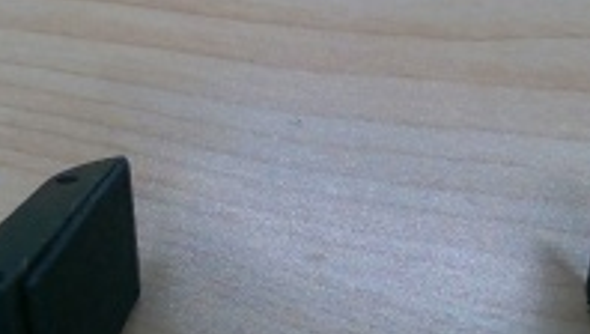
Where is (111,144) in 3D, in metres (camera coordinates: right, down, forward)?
(-0.032, -0.004, 0.115)

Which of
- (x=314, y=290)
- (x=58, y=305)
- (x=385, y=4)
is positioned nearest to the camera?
(x=58, y=305)

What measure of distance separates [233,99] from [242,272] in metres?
0.033

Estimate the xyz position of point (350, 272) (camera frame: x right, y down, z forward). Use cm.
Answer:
(0.9, 1.7, 10.2)

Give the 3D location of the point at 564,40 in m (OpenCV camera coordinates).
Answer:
(0.052, -0.025, 0.124)

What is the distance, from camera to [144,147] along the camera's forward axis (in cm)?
11.4

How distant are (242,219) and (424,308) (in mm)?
32

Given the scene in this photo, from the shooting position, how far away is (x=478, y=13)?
128 mm

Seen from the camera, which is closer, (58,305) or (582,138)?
(58,305)

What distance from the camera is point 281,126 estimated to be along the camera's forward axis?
0.380 feet

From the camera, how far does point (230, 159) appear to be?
0.370 ft

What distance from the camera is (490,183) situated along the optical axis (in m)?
0.110

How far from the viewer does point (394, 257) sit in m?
0.103

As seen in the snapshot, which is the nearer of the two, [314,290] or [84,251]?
[84,251]

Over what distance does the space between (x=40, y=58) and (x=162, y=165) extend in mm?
35

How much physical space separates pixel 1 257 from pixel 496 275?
7.2 centimetres

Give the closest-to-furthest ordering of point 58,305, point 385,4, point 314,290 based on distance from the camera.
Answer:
point 58,305
point 314,290
point 385,4

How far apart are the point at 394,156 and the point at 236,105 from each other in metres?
0.030

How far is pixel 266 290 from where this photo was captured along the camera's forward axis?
0.332 feet

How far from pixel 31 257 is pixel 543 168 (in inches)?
3.31

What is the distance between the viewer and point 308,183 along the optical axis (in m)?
0.110

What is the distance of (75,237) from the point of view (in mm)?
71
